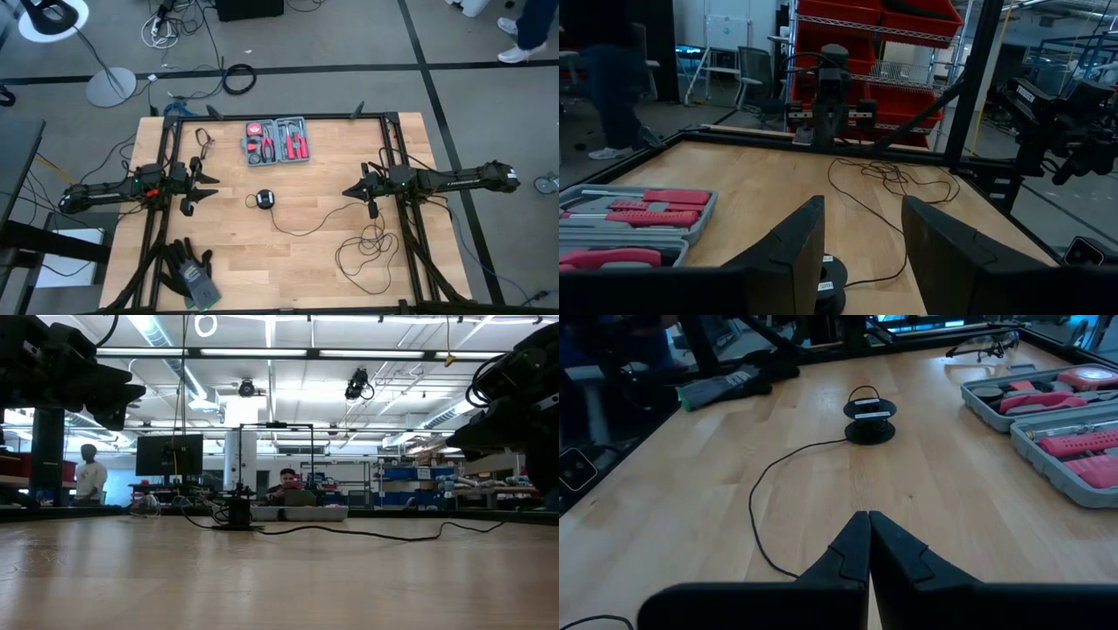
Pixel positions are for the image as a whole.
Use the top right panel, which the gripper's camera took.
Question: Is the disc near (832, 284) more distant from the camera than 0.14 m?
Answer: yes

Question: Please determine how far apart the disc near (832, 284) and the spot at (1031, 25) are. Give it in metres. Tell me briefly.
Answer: Looks like 5.445 m.

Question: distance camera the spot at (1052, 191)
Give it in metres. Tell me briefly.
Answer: Roughly 2.954 m from the viewpoint.

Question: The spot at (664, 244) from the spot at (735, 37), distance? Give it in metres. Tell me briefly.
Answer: Estimated: 4.913 m.

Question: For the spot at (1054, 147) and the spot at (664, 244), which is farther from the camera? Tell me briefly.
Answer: The spot at (1054, 147), by depth.

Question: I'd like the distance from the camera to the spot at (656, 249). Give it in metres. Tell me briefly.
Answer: Roughly 0.317 m.

